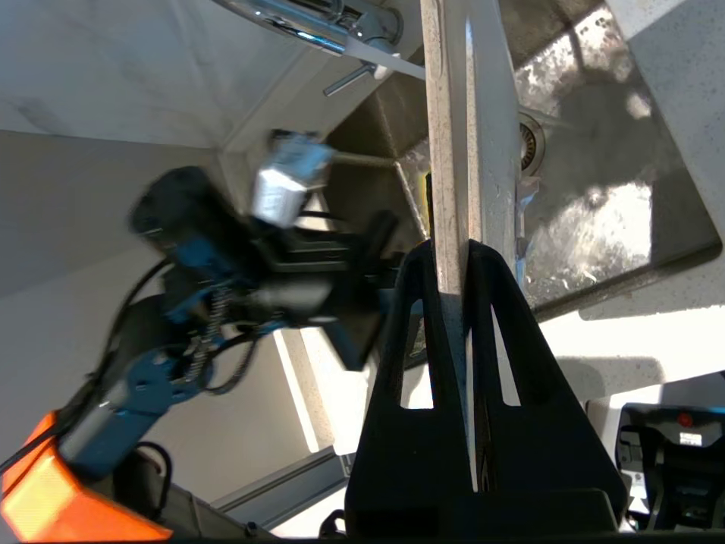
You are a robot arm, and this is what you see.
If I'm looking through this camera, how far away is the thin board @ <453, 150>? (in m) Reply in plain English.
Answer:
The thin board @ <453, 150> lies at roughly 0.114 m from the camera.
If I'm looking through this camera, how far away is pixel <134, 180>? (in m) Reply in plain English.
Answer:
Pixel <134, 180> lies at roughly 0.881 m from the camera.
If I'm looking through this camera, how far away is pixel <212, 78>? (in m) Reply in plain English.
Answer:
Pixel <212, 78> lies at roughly 0.796 m from the camera.
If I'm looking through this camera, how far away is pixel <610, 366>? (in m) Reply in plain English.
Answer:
Pixel <610, 366> lies at roughly 0.499 m from the camera.
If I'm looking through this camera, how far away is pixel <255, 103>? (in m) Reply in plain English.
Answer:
Pixel <255, 103> lies at roughly 0.898 m from the camera.
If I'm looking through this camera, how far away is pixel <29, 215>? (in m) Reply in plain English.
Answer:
Pixel <29, 215> lies at roughly 0.746 m from the camera.
